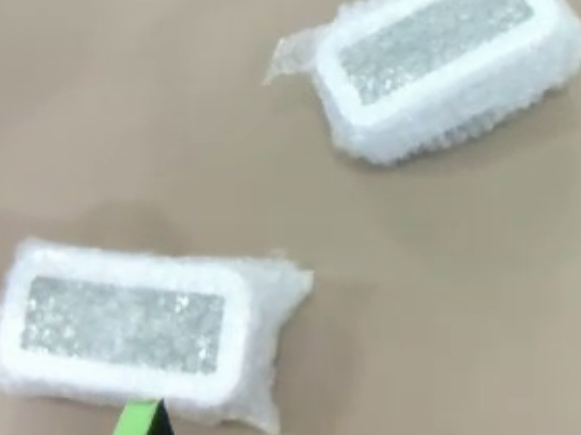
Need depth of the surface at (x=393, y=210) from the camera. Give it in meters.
0.437 meters

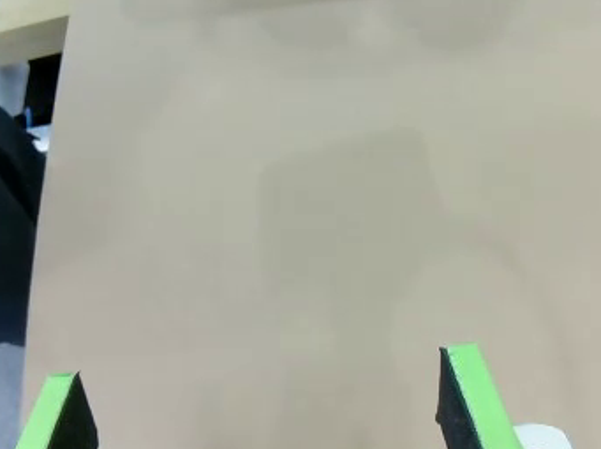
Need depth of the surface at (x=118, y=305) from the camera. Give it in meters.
0.537 meters

